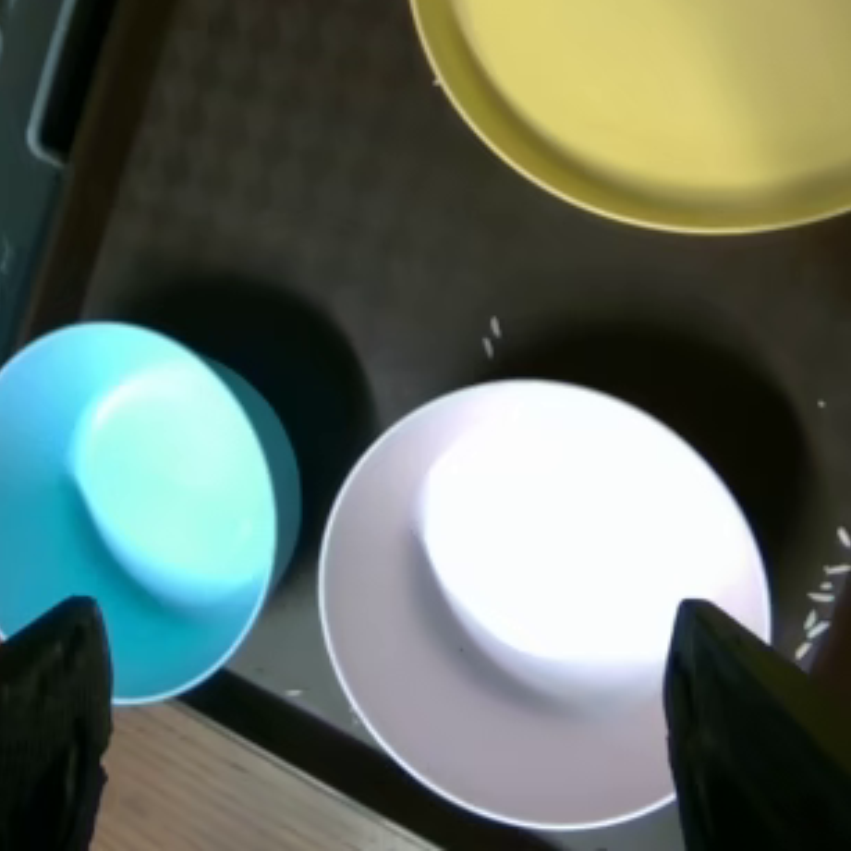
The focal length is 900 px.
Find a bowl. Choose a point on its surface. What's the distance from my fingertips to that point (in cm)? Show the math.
Where the fingertips would meet: at (375, 678), depth ≈ 9.5 cm
Bowl: at (536, 519), depth ≈ 27.2 cm
Forward = object depth - fingertip depth = 27.2 - 9.5 = 17.7 cm
Right of the fingertips ≈ 4.8 cm
Down from the fingertips ≈ 1.7 cm
Distance = √(forward² + right² + down²) = √(17.7² + 4.8² + 1.7²) = 18.4 cm
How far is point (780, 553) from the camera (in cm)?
26.1
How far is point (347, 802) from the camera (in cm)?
30.1
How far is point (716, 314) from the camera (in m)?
0.27
